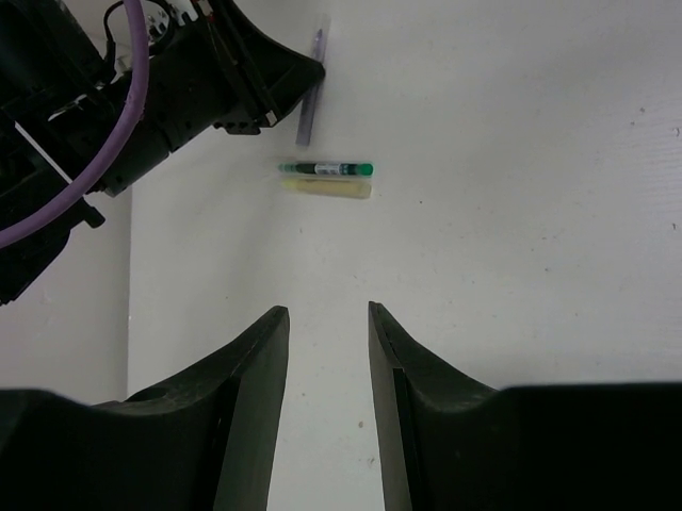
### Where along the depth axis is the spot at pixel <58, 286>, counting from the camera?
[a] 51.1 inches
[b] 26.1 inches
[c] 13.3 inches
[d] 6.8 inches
b

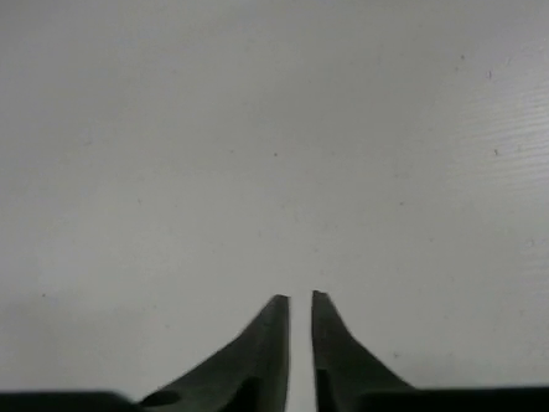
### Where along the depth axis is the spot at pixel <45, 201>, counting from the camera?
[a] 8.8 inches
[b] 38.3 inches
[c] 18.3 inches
c

